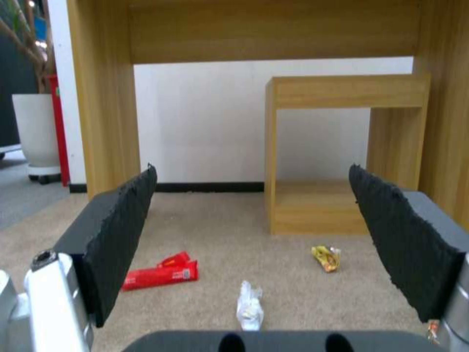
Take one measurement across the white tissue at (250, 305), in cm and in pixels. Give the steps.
Real size ~ 6.4 cm
Edge pixels: (236, 305), (261, 305)
Apparent size = 261 - 236 = 25 px
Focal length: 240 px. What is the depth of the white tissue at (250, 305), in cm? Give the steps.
Depth = focal length * real size / apparent size = 240 * 6.4 / 25 = 61.4 cm
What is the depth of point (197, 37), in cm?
105.5
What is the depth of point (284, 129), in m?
1.398
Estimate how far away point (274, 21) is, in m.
1.012
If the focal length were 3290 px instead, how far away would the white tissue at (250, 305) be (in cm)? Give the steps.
Depth = focal length * real size / apparent size = 3290 * 6.4 / 25 = 842.2 cm
